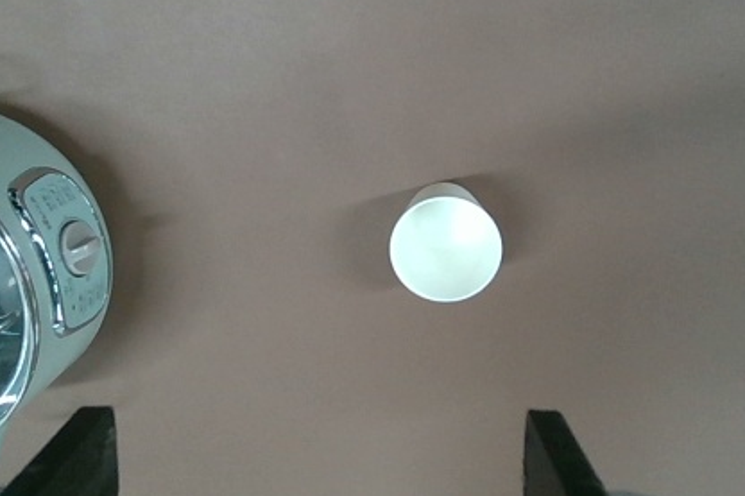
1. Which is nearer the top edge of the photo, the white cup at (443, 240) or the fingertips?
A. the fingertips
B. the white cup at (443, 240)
B
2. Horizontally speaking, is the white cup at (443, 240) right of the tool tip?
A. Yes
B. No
A
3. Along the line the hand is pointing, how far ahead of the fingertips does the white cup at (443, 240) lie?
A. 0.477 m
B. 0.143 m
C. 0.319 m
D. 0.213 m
C
